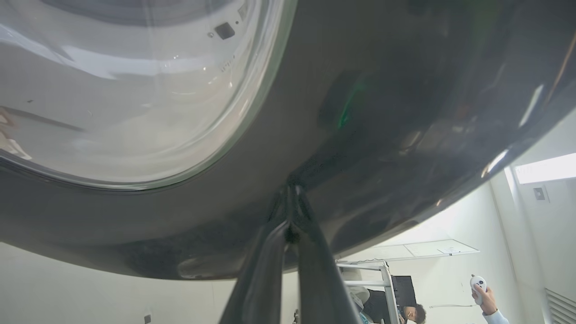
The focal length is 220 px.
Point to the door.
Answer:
[405, 112]

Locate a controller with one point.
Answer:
[478, 285]

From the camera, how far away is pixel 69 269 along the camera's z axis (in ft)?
1.417
